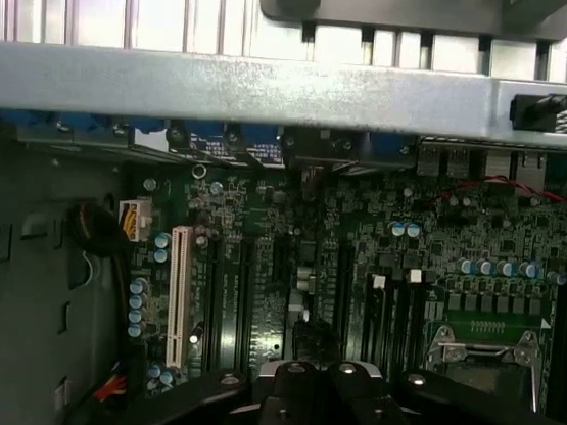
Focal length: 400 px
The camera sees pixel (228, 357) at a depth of 0.258 m.
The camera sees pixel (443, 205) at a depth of 0.250 m.
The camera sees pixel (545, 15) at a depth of 0.249 m.
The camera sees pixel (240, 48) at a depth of 0.269 m.
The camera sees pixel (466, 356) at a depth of 0.253 m.
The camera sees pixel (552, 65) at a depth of 0.267 m.
